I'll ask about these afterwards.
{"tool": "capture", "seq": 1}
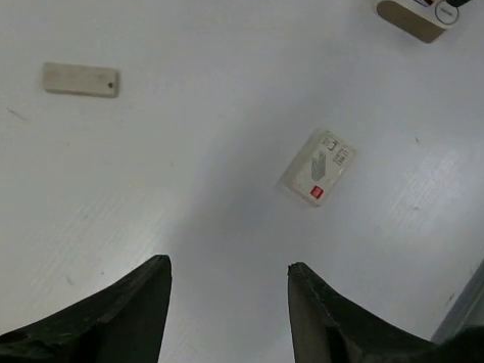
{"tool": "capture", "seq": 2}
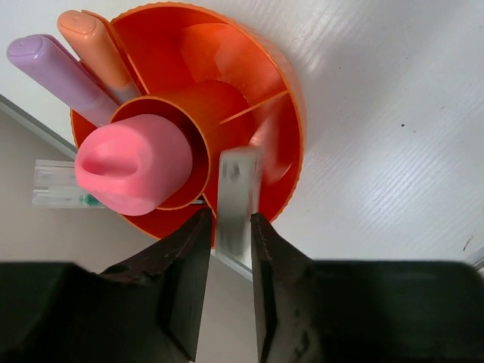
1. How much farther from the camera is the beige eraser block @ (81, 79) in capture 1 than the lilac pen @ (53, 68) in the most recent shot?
0.163 m
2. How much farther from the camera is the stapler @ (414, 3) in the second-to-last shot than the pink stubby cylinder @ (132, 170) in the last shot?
0.200 m
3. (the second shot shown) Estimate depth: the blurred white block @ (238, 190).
Approximately 0.144 m
